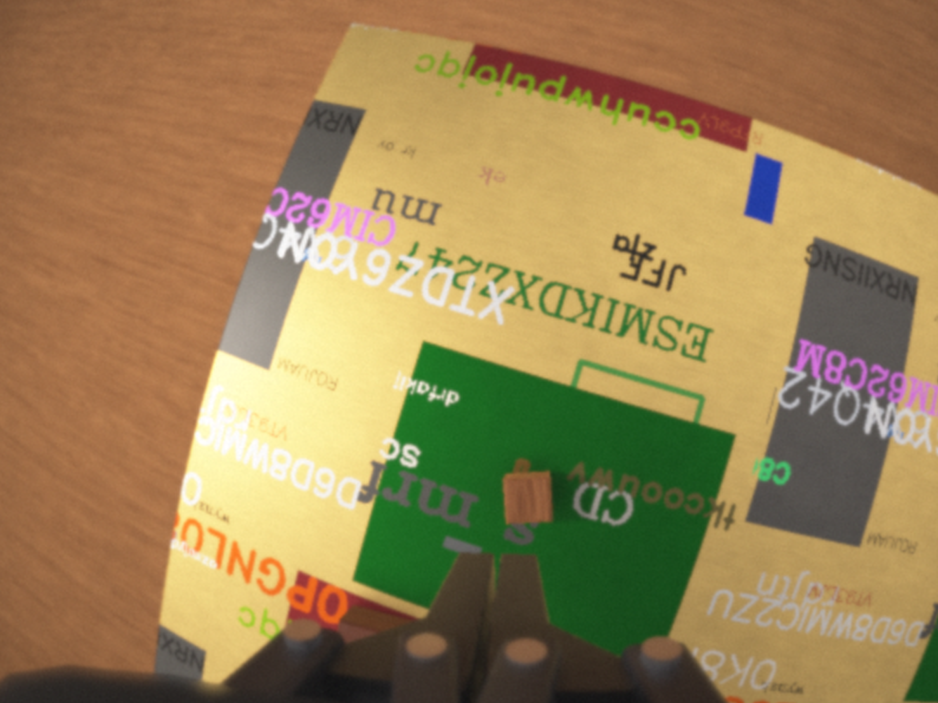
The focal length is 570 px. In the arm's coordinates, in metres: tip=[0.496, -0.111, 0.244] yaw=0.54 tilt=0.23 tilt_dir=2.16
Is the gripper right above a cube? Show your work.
Cube: pixel (527, 497)
Where the gripper would land: (535, 469)
Error right in the picture ≈ -0.004 m
Error up in the picture ≈ -0.012 m
Picture right, in the arm's axes = (cos(yaw), sin(yaw)) = (cos(0.54), sin(0.54)) = (0.858, 0.514)
Picture up, in the arm's axes = (-sin(yaw), cos(yaw)) = (-0.514, 0.858)
Move = error right * picture right + error up * picture up = -0.004 * (0.858, 0.514) + (-0.012) * (-0.514, 0.858) = (0.003, -0.012) m
Goal = tip + move = (0.496, -0.111) + (0.003, -0.012) = (0.499, -0.123) m
Length of the move = sqrt(0.003^2 + (-0.012)^2) = 0.012 m
Lined up (within 0.02 m)? 0.012 < 0.02, so yes
